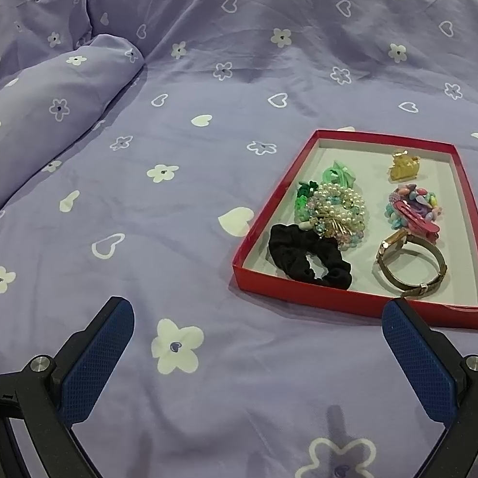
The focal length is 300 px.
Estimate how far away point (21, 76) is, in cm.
41.1
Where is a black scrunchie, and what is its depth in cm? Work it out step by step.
Pixel: (289, 242)
Endpoints: (268, 246), (349, 264)
Size in pixels = sqrt((349 - 268)^2 + (264 - 246)^2) = 83 px
Physical size ≈ 7.3 cm
Depth = focal length * physical size / size in pixels = 300 * 7.3 / 83 = 26.4 cm
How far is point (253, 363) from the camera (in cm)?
18.4
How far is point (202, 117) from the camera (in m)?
0.506
